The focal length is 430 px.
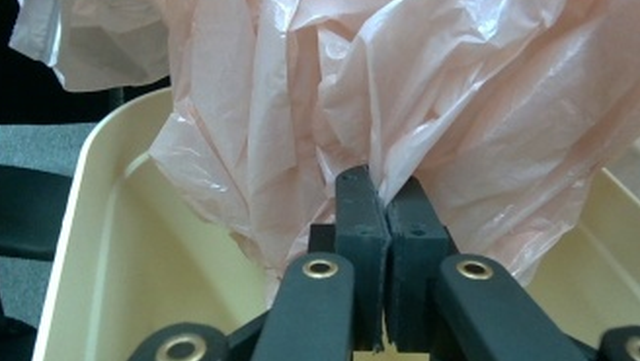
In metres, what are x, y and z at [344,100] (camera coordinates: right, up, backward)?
(0.006, 0.020, -0.104)

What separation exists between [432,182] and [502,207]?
0.02 m

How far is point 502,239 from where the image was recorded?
0.411 feet

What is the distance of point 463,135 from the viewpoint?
0.11 meters

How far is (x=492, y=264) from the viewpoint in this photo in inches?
2.86

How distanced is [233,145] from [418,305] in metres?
0.08

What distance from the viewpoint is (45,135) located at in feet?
4.79

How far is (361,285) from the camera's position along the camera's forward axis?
8.1cm

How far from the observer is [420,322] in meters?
0.08

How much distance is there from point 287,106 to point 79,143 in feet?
5.14

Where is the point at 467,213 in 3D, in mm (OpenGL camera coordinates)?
(43, -10, -121)

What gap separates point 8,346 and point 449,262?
542mm

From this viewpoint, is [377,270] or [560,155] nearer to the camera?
[377,270]

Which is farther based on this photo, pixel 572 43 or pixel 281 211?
pixel 281 211

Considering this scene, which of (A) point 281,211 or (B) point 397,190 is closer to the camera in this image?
(B) point 397,190

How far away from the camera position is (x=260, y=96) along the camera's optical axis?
0.365ft

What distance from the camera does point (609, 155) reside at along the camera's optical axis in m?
0.11
